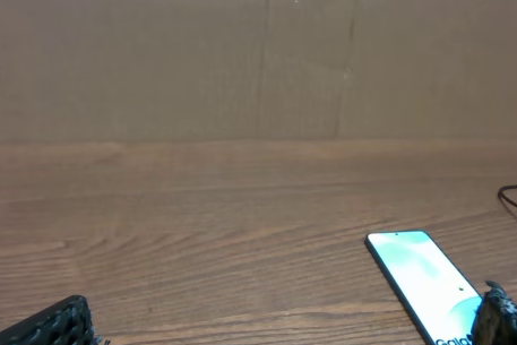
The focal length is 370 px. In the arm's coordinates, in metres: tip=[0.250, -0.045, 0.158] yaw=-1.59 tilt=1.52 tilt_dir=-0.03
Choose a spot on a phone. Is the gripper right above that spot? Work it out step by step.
Phone: at (438, 296)
Going straight down, the gripper lands: below the image
Offset right in the image ~ 0.168 m
Offset up in the image ~ 0.173 m
Image right, in the arm's axes = (cos(yaw), sin(yaw)) = (cos(-1.59), sin(-1.59)) = (-0.019, -1.000)
Image up, in the arm's axes = (-sin(yaw), cos(yaw)) = (1.000, -0.019)
Move = offset right * image right + offset up * image up = 0.168 * (-0.019, -1.000) + 0.173 * (1.000, -0.019) = (0.170, -0.171) m
Goal = tip + move = (0.250, -0.045) + (0.170, -0.171) = (0.420, -0.216) m
Length of the move = sqrt(0.170**2 + (-0.171)**2) = 0.241 m
Lined up (within 0.02 m)? 0.241 >= 0.02, so no
